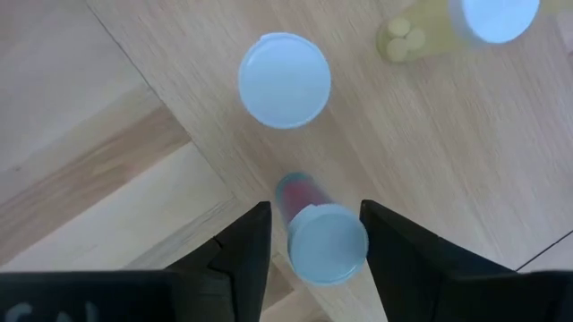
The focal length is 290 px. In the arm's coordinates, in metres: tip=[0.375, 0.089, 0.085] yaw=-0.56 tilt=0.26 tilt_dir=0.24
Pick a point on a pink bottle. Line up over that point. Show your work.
Pink bottle: pixel (315, 234)
Going straight down, the gripper lands at: (315, 214)
Gap right in the image: about -0.007 m
Gap up in the image: about 0.002 m
Image right, in the arm's axes = (cos(yaw), sin(yaw)) = (cos(-0.56), sin(-0.56)) = (0.847, -0.531)
Image up, in the arm's axes = (-sin(yaw), cos(yaw)) = (0.531, 0.847)
Move = gap right * image right + gap up * image up = -0.007 * (0.847, -0.531) + 0.002 * (0.531, 0.847) = (-0.005, 0.005) m
New position = tip + move = (0.375, 0.089) + (-0.005, 0.005) = (0.370, 0.094) m
Length of the move = sqrt((-0.005)^2 + 0.005^2) = 0.007 m
Lined up before moving (within 0.02 m)? 0.007 < 0.02, so yes
